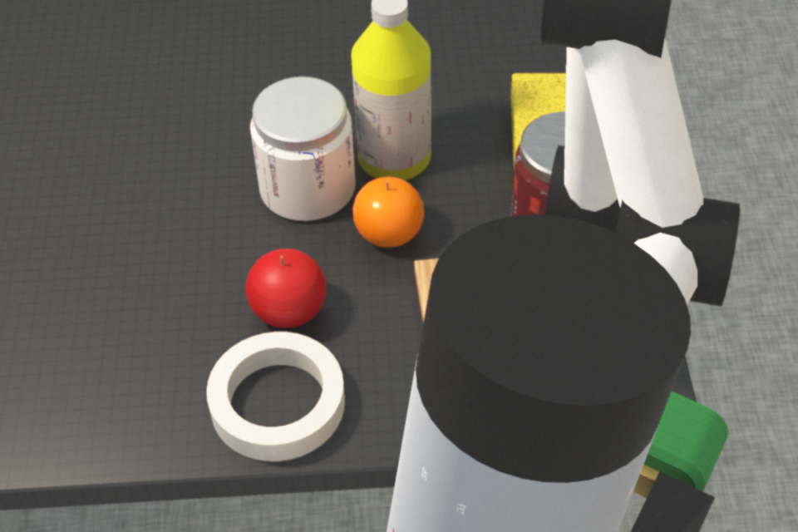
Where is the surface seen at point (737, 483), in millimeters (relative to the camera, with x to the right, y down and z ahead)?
(528, 339, 2041)

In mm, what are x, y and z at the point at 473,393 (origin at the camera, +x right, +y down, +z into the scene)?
(24, 41, 418)

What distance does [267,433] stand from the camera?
100.5cm

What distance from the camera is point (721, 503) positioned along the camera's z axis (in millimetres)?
2019

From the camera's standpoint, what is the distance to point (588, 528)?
46.0cm

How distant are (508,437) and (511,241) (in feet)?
0.24

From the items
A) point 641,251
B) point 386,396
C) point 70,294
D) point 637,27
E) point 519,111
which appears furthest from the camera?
point 519,111

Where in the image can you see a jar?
(303, 148)

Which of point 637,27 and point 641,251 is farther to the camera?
point 637,27

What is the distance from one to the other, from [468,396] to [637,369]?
0.06 metres

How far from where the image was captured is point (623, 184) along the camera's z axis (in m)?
0.68

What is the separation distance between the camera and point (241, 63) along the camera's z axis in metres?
1.31

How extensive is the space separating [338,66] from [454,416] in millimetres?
913

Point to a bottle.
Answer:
(391,94)

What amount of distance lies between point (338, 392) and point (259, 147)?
233 mm

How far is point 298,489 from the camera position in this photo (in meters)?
1.03

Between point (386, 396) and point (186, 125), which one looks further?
point (186, 125)

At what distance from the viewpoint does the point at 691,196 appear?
2.211 ft

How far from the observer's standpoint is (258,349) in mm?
1056
